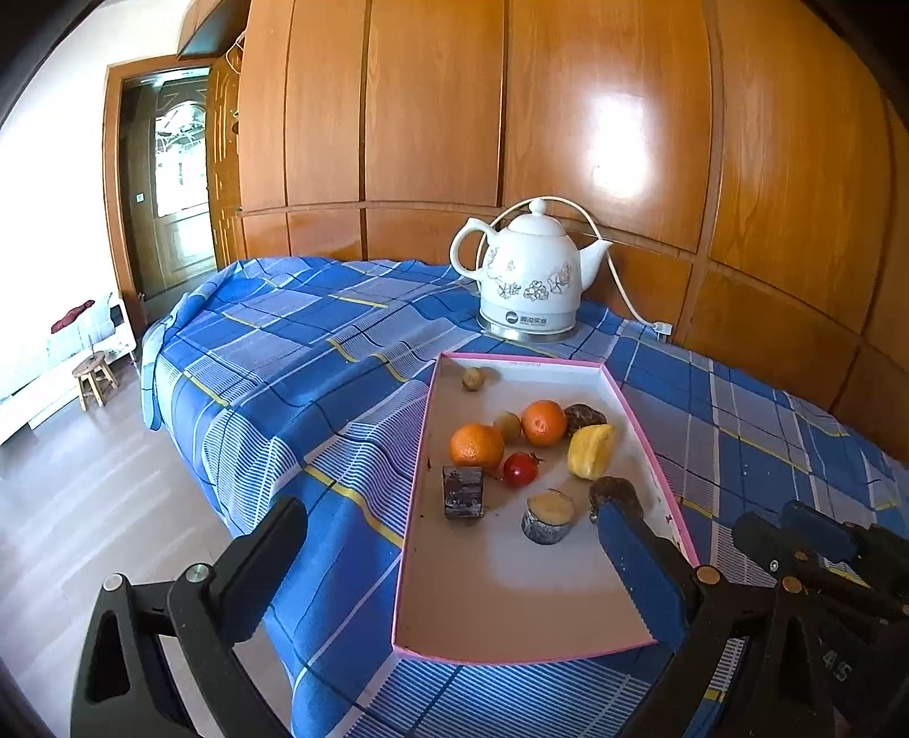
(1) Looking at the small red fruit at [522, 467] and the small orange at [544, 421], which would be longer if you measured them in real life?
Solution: The small orange.
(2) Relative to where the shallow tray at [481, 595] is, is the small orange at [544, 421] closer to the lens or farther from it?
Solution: Farther.
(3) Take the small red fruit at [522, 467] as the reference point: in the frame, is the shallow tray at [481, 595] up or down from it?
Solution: Down.
